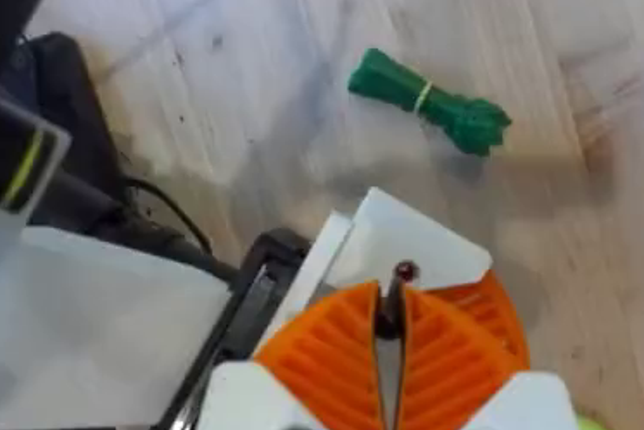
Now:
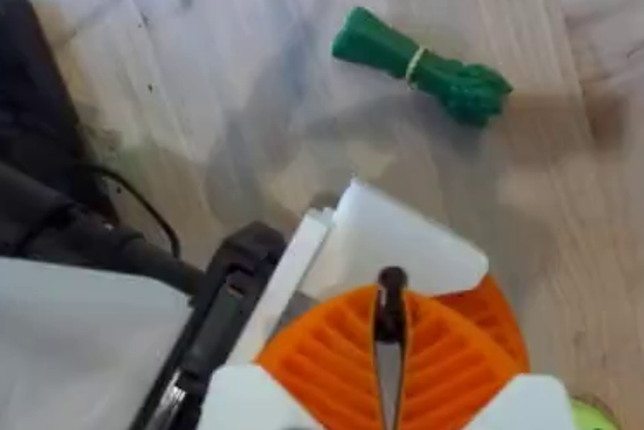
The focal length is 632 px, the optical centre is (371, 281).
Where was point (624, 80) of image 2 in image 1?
[613, 114]
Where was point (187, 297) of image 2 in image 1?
[226, 285]
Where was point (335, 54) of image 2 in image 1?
[351, 89]
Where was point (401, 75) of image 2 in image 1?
[410, 108]
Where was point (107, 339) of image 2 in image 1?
[159, 314]
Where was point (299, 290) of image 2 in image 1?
[323, 283]
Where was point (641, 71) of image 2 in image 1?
[628, 106]
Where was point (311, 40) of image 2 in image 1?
[330, 78]
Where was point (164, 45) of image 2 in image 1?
[196, 81]
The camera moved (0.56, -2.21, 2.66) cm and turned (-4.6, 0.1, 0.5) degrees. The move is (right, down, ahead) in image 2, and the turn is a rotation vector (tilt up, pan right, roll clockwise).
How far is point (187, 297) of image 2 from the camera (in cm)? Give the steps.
Same point in image 1: (226, 285)
Lens distortion: small
Without the rotation = (226, 285) rotated by (4.6, -0.1, -0.5) degrees = (224, 235)
Disparity in y = 235 − 297 = -62 px
Pixels from centre = 235 − 281 = -46 px
Depth = (focal length × move down − pixels from centre × move ahead) ÷ disparity = (632 × (-2.21) − (-46) × 2.66) ÷ (-62) = (-1396.72 − (-122.36)) ÷ (-62) = -1274.36 ÷ (-62) = 20.6 cm
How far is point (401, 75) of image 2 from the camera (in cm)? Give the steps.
Same point in image 1: (410, 108)
Lens distortion: small
Without the rotation = (410, 108) rotated by (4.6, -0.1, -0.5) degrees = (408, 52)
Disparity in y = 52 − 75 = -23 px
Pixels from centre = 52 − 281 = -229 px
Depth = (focal length × move down − pixels from centre × move ahead) ÷ disparity = (632 × (-2.21) − (-229) × 2.66) ÷ (-23) = (-1396.72 − (-609.14)) ÷ (-23) = -787.58 ÷ (-23) = 34.2 cm
